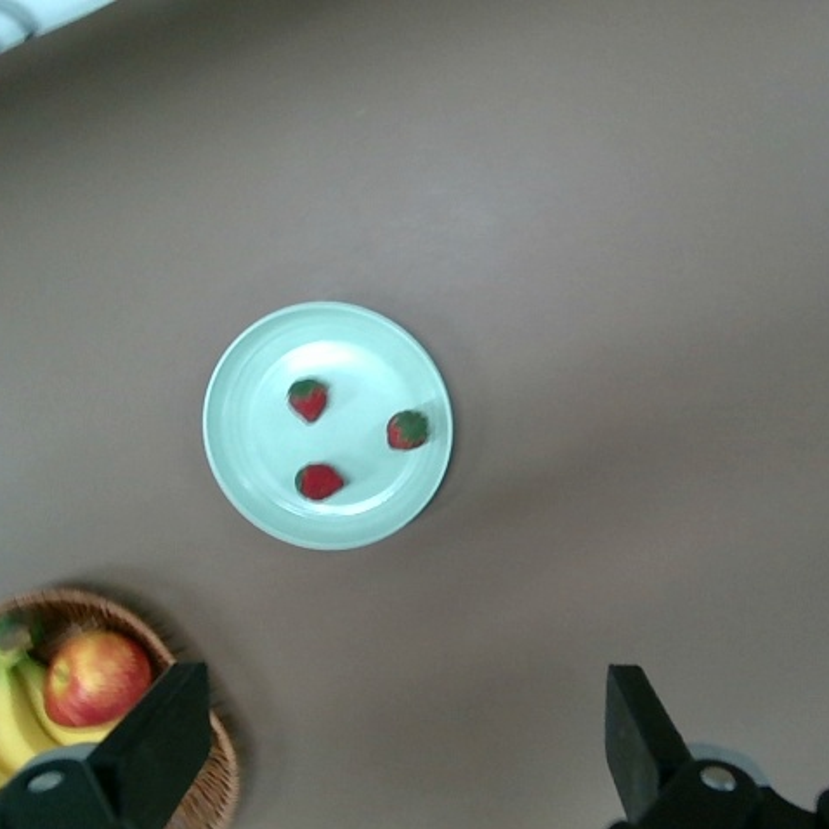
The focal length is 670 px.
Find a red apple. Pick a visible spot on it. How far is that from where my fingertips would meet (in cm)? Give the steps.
Where the fingertips would meet: pixel (410, 677), depth ~ 16.4 cm
Red apple: pixel (94, 678), depth ~ 51.5 cm
Forward = object depth - fingertip depth = 51.5 - 16.4 = 35.1 cm
Right of the fingertips ~ -26.7 cm
Down from the fingertips ~ 13.5 cm
Total distance = sqrt(forward**2 + right**2 + down**2) = sqrt(35.1**2 + (-26.7)**2 + 13.5**2) = 46.1 cm
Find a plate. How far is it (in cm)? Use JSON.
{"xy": [261, 465], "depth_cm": 55.3}
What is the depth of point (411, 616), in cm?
57.9
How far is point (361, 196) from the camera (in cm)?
53.1
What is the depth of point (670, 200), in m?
0.530
